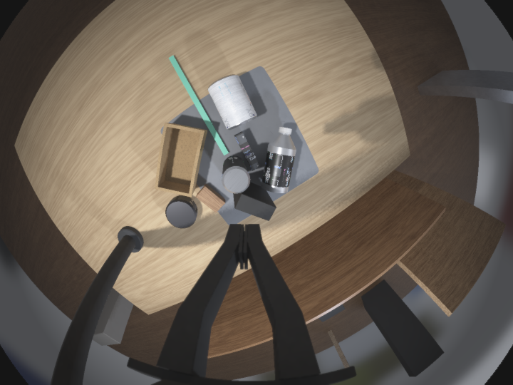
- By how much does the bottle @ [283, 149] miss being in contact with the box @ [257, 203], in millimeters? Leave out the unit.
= 6
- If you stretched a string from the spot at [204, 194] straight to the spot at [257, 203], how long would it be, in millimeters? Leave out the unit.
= 156
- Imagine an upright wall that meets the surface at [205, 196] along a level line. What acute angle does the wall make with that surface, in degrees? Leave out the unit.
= 90
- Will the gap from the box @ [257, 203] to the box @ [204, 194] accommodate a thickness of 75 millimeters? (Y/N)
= N.
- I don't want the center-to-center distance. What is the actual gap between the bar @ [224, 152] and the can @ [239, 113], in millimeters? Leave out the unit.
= 32
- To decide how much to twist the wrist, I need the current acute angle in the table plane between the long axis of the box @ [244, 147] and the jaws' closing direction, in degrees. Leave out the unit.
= 65
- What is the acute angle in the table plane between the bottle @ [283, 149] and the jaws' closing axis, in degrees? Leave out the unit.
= 80
